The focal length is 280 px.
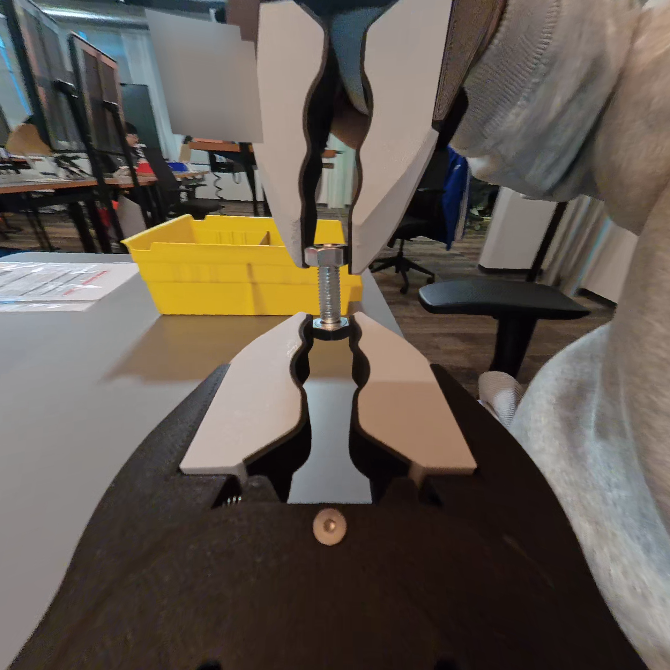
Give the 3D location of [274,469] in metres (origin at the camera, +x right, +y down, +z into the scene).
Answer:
(-0.015, 0.033, 0.069)

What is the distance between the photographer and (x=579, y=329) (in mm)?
1935

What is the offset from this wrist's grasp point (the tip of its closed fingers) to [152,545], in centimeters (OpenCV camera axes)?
(-3.2, 4.8, -9.3)

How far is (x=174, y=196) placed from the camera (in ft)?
10.071

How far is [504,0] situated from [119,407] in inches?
14.78

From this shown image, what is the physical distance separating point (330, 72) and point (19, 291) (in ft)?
1.957

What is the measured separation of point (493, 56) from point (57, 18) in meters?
7.943

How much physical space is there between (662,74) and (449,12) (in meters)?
0.199

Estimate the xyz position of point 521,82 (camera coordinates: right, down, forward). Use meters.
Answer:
(0.113, -0.154, 0.171)

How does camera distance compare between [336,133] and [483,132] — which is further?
[483,132]

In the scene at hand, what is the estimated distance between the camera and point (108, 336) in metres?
0.345

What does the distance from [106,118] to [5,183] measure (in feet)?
4.423

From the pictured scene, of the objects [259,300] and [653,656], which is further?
[259,300]

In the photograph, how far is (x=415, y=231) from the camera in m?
2.191

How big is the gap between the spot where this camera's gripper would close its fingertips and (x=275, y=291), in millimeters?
256

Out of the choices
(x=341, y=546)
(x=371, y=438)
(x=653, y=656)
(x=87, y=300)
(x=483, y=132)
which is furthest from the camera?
(x=87, y=300)

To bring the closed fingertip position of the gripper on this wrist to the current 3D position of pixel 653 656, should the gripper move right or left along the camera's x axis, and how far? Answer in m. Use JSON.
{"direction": "right", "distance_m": 0.157}

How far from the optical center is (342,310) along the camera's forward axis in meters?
0.408

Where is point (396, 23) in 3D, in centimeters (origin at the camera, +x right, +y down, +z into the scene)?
(2.1, -10.4, 9.4)

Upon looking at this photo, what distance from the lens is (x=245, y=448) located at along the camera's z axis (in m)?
0.068

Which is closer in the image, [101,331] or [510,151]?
[510,151]

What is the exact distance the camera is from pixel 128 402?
255mm

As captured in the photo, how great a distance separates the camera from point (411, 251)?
3451 mm

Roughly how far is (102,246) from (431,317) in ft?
10.474

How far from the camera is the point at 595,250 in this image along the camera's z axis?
2234 millimetres

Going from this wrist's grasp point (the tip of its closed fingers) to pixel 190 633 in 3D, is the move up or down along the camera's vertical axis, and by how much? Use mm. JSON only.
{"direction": "down", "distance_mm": 51}

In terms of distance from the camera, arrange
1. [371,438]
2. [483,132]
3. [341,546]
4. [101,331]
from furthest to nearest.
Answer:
[101,331] > [483,132] > [371,438] > [341,546]
